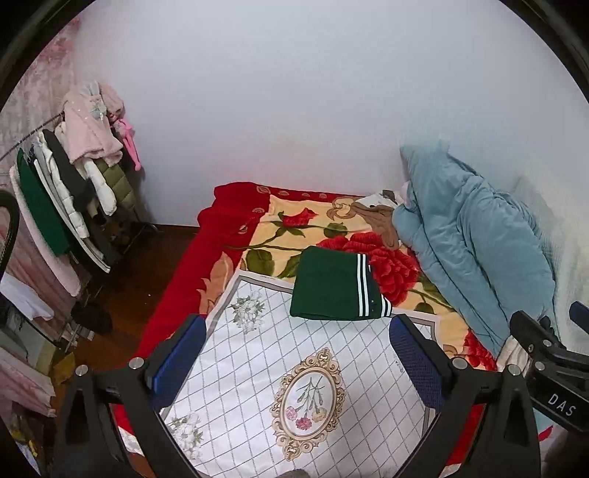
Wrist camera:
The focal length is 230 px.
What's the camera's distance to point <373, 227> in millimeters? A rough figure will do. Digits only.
1027

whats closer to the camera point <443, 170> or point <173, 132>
point <443, 170>

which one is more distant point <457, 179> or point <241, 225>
point <241, 225>

